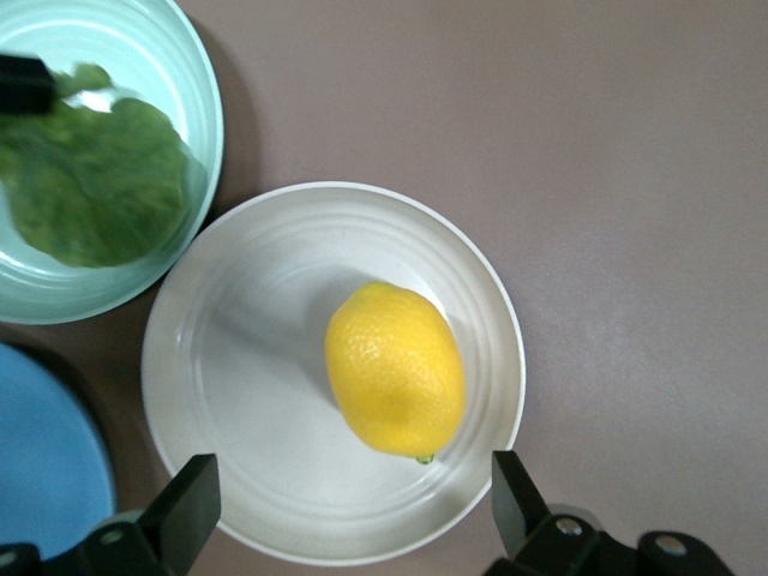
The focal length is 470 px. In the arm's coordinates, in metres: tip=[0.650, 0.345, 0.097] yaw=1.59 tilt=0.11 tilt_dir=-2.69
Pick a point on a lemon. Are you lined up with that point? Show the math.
Lemon: at (395, 371)
Going straight down, the gripper lands at: (365, 425)
Offset right in the image: about 0.013 m
Offset up in the image: about 0.025 m
Image right, in the arm's axes = (cos(yaw), sin(yaw)) = (cos(1.59), sin(1.59)) = (-0.019, 1.000)
Image up, in the arm's axes = (-sin(yaw), cos(yaw)) = (-1.000, -0.019)
Move = offset right * image right + offset up * image up = 0.013 * (-0.019, 1.000) + 0.025 * (-1.000, -0.019) = (-0.025, 0.013) m
New position = tip + move = (0.650, 0.345) + (-0.025, 0.013) = (0.625, 0.358) m
Distance to move = sqrt((-0.025)^2 + 0.013^2) = 0.028 m
Lined up (within 0.02 m)? 0.028 >= 0.02, so no
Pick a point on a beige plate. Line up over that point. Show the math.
Beige plate: at (253, 361)
Going straight down, the gripper lands at: (365, 425)
Offset right in the image: about -0.067 m
Offset up in the image: about 0.019 m
Image right, in the arm's axes = (cos(yaw), sin(yaw)) = (cos(1.59), sin(1.59)) = (-0.019, 1.000)
Image up, in the arm's axes = (-sin(yaw), cos(yaw)) = (-1.000, -0.019)
Move = offset right * image right + offset up * image up = -0.067 * (-0.019, 1.000) + 0.019 * (-1.000, -0.019) = (-0.018, -0.067) m
New position = tip + move = (0.650, 0.345) + (-0.018, -0.067) = (0.632, 0.278) m
Distance to move = sqrt((-0.018)^2 + (-0.067)^2) = 0.069 m
Lined up before moving (within 0.02 m)? 0.069 >= 0.02, so no
